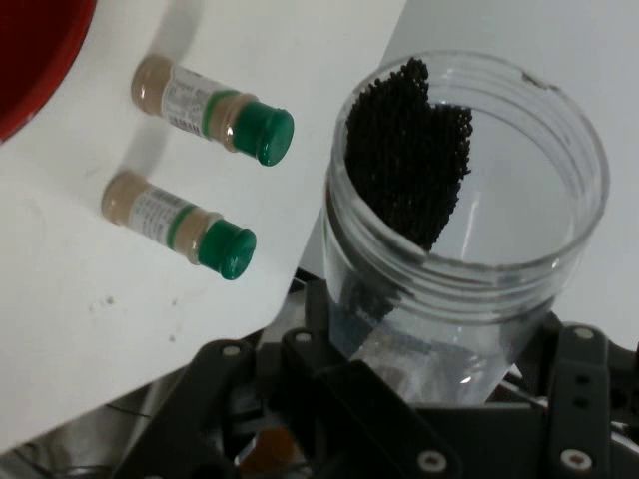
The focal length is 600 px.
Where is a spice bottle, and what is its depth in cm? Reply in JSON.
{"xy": [194, 232], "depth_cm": 38.6}
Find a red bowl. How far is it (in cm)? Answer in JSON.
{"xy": [43, 32], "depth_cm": 24.7}
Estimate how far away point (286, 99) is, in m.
0.582
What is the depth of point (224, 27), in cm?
44.3
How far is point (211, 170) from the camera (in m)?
0.514
